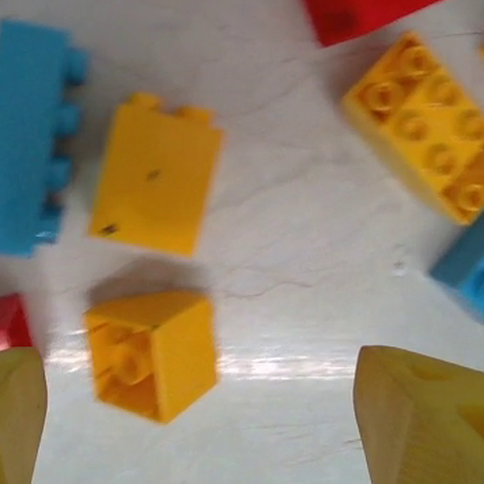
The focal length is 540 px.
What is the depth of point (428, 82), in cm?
17.6
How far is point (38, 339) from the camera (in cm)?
18.1
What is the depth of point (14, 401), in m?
0.079
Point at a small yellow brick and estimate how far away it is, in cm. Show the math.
Position in the image: (151, 352)
Edges: (146, 295), (163, 423)
Apparent size = sqrt((163 - 146)^2 + (423 - 295)^2) = 129 px
Real size: about 4.0 cm
Distance = focal length * real size / apparent size = 540 * 4.0 / 129 = 16.7 cm
